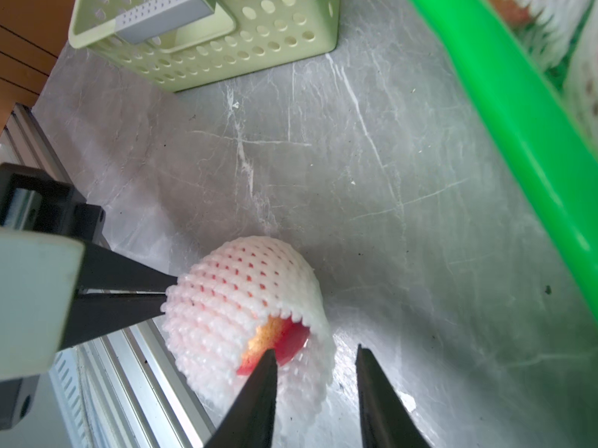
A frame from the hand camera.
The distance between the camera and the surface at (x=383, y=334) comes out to 155 mm.
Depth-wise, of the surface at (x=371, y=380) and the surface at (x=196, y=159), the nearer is the surface at (x=371, y=380).
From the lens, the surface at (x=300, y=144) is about 200 mm away.
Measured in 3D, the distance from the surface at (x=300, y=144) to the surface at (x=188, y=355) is 148 mm.
